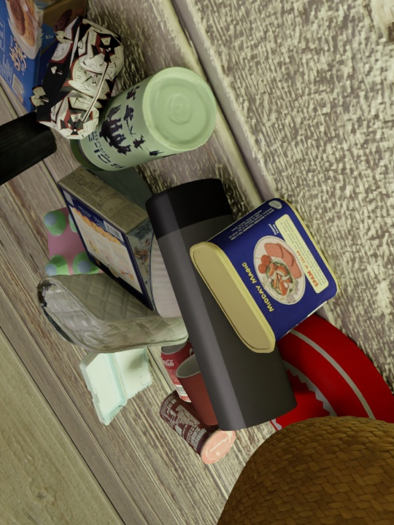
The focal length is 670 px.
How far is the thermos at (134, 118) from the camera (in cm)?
69.9
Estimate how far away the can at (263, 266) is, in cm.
61.8
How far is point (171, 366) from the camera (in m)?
1.01
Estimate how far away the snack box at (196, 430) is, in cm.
112.4
